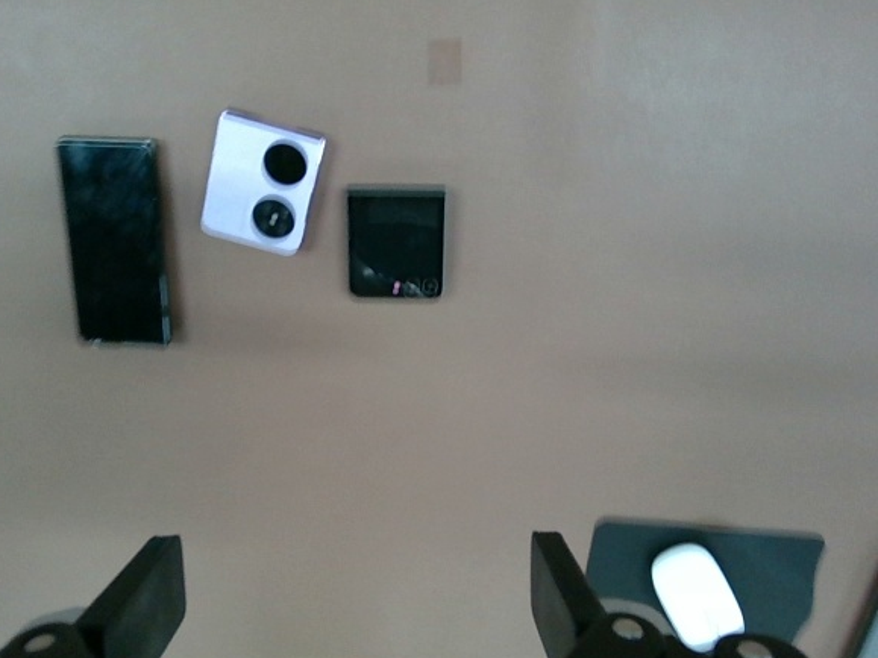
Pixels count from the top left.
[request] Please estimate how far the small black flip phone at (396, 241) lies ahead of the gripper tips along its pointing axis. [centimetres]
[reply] 28.2
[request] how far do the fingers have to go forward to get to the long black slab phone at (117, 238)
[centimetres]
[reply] 28.5
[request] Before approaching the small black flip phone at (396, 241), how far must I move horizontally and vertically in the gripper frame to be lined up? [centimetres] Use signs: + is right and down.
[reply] [0.9, -9.7]
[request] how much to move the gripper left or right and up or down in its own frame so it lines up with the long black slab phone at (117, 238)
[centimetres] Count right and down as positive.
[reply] [-20.1, -10.0]
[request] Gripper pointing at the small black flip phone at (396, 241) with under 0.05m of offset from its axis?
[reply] No.
